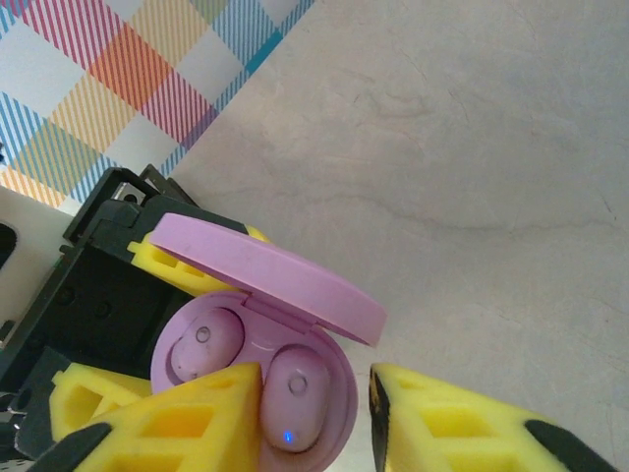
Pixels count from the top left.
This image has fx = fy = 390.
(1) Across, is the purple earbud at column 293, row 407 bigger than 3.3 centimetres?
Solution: no
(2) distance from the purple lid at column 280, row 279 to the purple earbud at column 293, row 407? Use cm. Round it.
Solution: about 3 centimetres
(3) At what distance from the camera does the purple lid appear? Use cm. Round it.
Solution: about 7 centimetres
